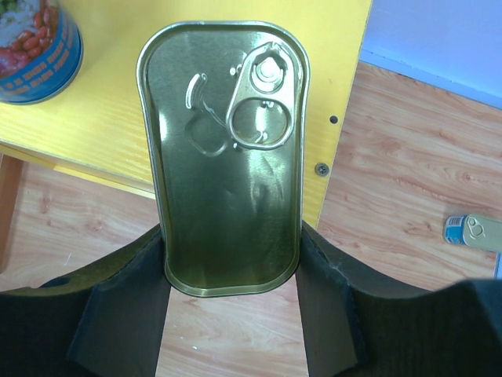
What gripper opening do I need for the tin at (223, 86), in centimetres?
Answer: around 5.3 centimetres
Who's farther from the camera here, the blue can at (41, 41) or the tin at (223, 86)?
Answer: the blue can
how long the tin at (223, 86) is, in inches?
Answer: around 3.8 inches
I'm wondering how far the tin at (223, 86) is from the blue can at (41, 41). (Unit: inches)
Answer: around 3.9 inches
